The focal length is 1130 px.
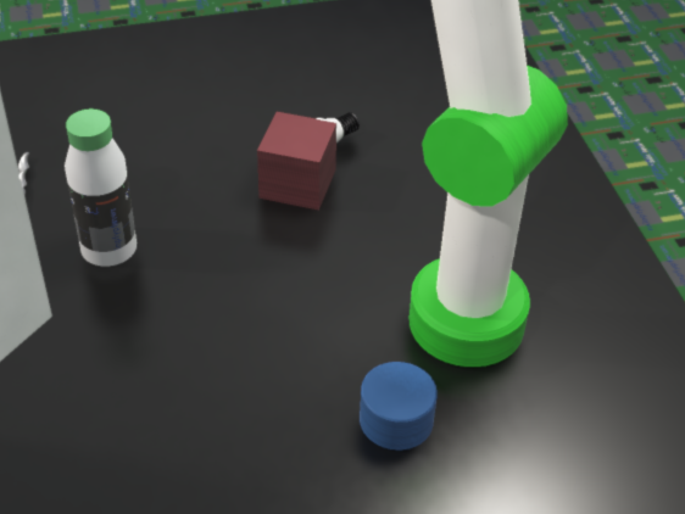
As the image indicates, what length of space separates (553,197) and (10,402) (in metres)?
0.442

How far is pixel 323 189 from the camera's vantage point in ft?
2.913

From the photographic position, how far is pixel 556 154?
3.087 feet

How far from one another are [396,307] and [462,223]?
0.126 metres

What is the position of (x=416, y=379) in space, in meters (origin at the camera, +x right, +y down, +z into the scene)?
(0.047, 0.078, 0.731)

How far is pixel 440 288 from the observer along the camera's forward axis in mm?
768

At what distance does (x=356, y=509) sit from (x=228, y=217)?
10.84 inches

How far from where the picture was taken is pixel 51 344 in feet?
2.573

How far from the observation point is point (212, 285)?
82.7 cm

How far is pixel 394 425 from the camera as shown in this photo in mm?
712

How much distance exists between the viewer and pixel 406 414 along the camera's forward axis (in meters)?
0.712

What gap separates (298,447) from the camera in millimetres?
730

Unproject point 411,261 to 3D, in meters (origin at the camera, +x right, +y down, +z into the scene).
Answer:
(0.051, 0.003, 0.850)

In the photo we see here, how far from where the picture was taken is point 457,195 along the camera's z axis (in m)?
0.684

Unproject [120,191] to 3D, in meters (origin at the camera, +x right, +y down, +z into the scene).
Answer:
(-0.158, -0.046, 0.797)
